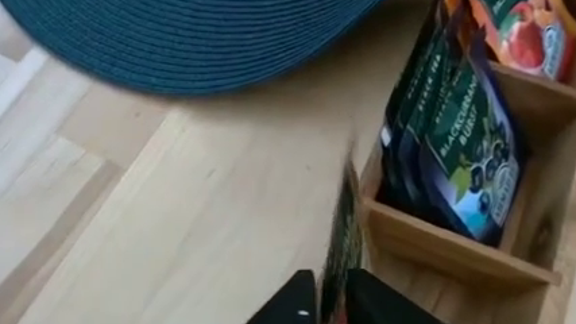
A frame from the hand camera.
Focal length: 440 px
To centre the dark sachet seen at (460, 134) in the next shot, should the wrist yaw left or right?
Right
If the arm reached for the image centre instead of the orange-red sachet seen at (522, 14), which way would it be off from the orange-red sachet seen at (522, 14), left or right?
Left
